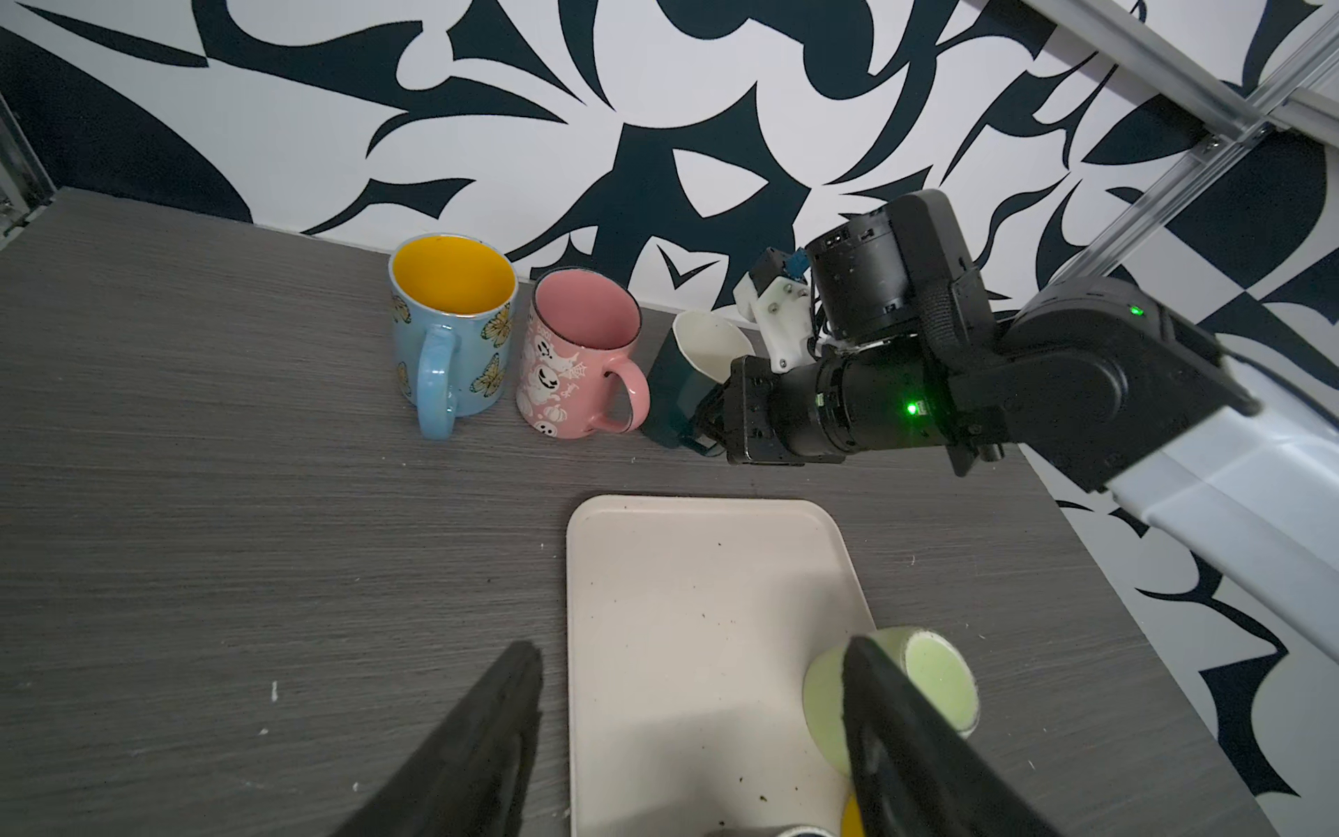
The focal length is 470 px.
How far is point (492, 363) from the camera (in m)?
0.367
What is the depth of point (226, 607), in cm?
27.2
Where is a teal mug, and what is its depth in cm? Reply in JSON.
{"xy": [453, 280], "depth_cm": 37.0}
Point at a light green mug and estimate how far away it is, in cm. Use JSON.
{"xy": [927, 658], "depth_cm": 30.6}
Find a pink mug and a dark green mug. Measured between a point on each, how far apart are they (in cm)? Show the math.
Pink mug: at (583, 326), depth ≈ 40.7 cm
Dark green mug: at (704, 341), depth ≈ 42.9 cm
Difference in the image plane ≈ 10.6 cm
Depth difference = 42.9 - 40.7 = 2.2 cm
Distance = √(difference in the image plane² + depth difference²) = √(10.6² + 2.2²) = 10.8 cm
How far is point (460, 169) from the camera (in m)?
0.470
